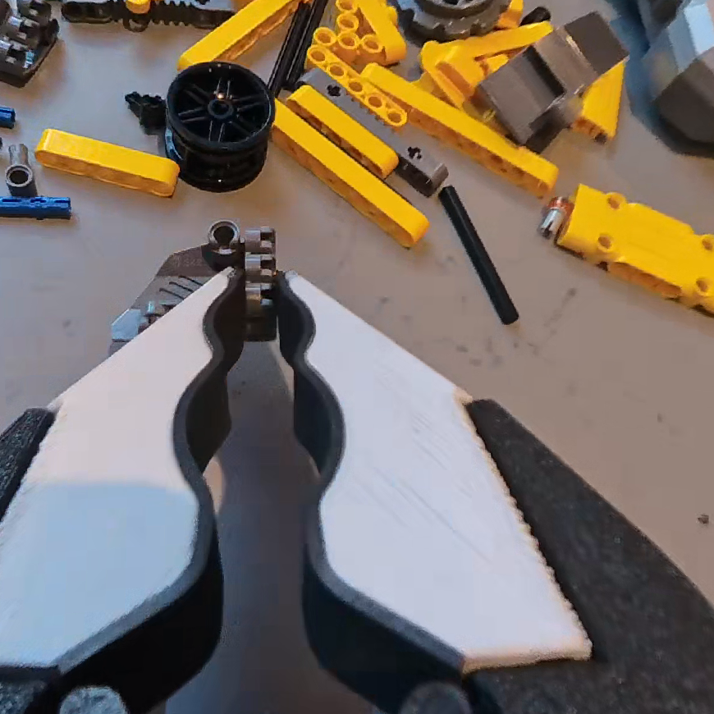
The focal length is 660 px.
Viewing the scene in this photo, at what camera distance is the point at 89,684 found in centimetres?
6.1

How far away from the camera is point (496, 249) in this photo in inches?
8.29

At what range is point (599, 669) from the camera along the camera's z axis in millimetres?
68

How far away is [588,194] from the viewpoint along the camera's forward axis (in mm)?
219

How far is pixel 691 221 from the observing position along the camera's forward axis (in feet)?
0.780
